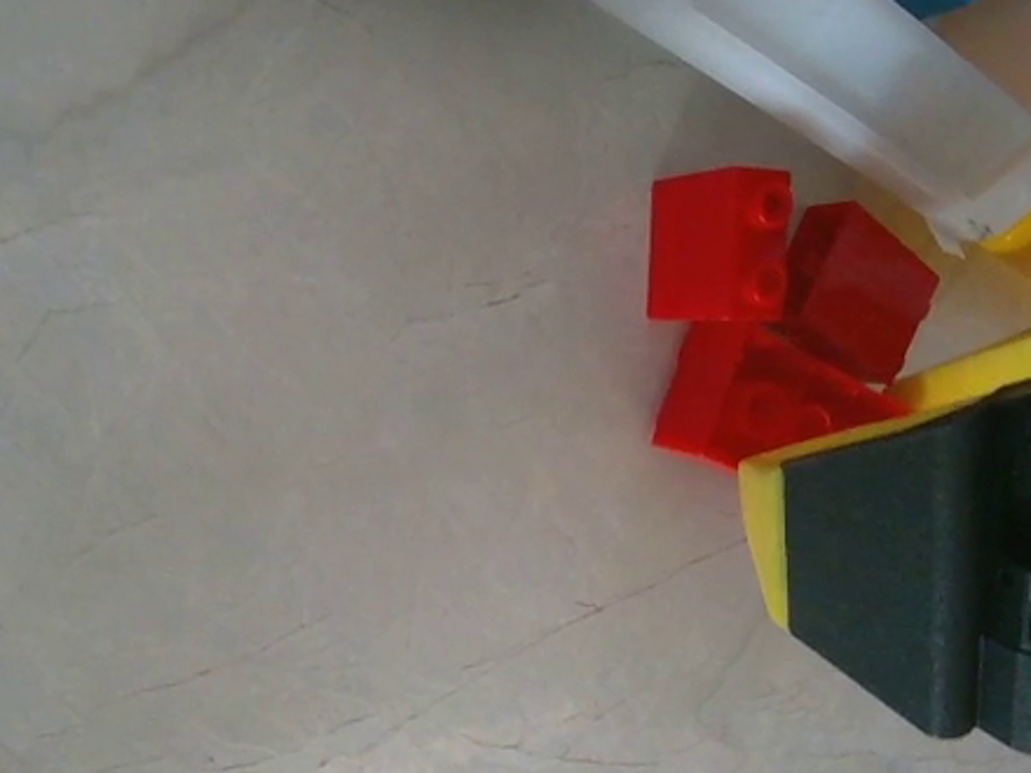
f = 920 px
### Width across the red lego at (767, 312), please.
about 3.1 cm

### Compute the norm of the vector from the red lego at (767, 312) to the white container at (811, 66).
about 4.9 cm

